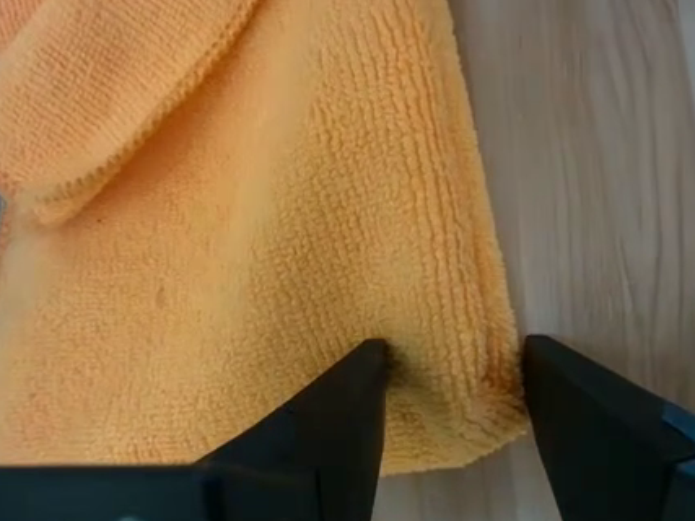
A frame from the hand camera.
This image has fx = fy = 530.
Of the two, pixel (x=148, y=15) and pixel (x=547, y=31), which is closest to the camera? Pixel (x=547, y=31).
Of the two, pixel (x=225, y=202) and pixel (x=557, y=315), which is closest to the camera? Pixel (x=557, y=315).
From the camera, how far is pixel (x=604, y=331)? Roughly 0.095 meters.
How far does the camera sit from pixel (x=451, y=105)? Roughly 0.106 meters.
